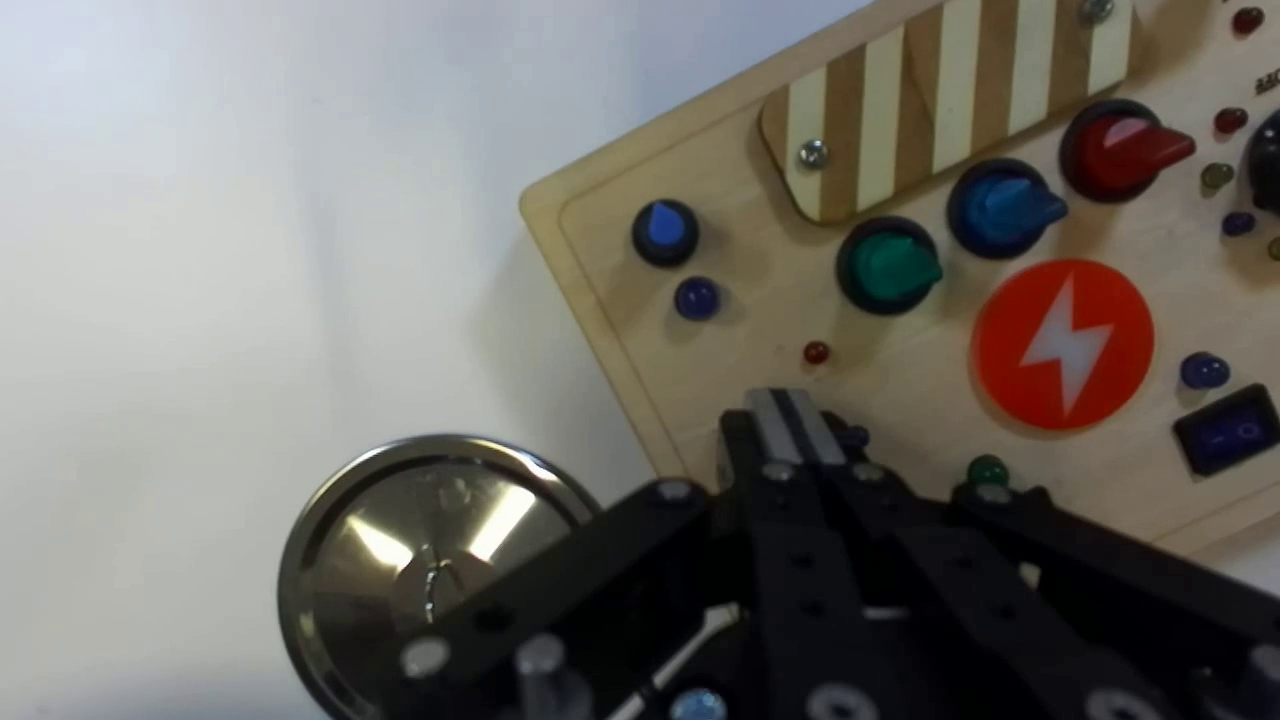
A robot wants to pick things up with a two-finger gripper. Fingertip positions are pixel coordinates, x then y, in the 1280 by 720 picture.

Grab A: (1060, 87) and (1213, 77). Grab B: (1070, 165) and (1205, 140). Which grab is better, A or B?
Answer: B

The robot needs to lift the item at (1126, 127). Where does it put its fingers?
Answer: [[1063, 161], [1214, 147]]

